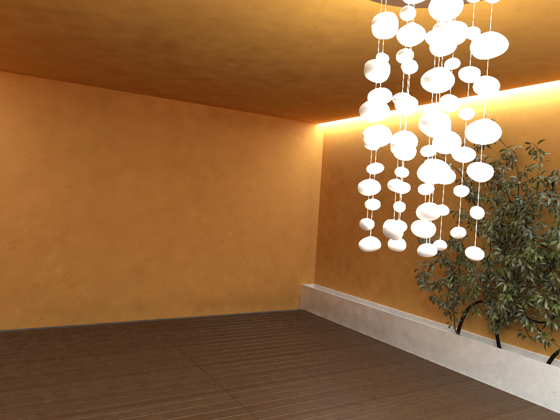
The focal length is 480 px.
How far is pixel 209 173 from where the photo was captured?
692cm

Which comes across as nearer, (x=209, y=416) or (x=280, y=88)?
(x=209, y=416)

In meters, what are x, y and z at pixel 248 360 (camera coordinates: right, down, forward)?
(-0.33, 1.59, 5.14)

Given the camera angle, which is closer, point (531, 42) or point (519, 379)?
point (531, 42)

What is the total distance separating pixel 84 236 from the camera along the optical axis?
6100 mm

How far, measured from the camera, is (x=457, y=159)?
244 centimetres

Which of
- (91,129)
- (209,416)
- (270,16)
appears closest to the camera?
(270,16)

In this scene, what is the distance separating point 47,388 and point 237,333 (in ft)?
8.13

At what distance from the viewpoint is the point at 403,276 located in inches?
246

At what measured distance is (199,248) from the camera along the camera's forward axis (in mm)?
6902

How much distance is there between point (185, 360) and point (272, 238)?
2864 millimetres

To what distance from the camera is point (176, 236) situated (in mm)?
6714

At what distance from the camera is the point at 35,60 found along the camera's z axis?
4.98 m

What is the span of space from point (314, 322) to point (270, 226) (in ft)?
5.23

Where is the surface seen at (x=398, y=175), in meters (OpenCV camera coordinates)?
(0.66, -0.19, 2.71)

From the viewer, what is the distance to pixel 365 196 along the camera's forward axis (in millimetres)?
6965

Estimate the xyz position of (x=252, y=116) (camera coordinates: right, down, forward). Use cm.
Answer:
(-41, -140, 723)

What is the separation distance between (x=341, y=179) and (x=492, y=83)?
17.3 feet

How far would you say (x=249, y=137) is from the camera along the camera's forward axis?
722cm

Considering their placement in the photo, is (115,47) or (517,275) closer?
(115,47)

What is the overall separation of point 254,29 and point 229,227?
3842 mm

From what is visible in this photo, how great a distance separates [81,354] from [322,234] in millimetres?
4080

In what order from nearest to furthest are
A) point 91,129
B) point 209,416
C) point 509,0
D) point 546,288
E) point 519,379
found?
point 509,0 < point 209,416 < point 546,288 < point 519,379 < point 91,129
